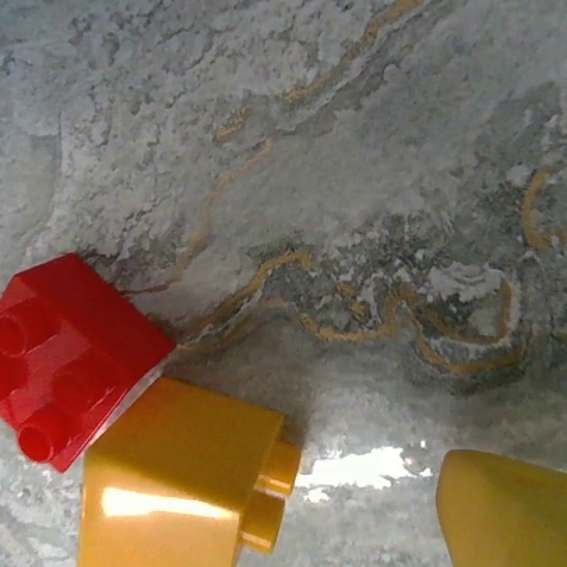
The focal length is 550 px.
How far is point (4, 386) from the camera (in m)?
0.110
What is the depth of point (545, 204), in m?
0.087
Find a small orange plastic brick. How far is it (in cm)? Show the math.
Position in the image: (190, 476)
Edges: (85, 473), (277, 534)
Apparent size = √((277 - 85)² + (534 - 473)²) = 201 px
Actual size ≈ 3.5 cm
Depth = focal length · actual size / apparent size = 550 · 3.5 / 201 = 9.6 cm
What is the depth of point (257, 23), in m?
0.095
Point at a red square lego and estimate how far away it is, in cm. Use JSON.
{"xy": [62, 349], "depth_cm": 10.5}
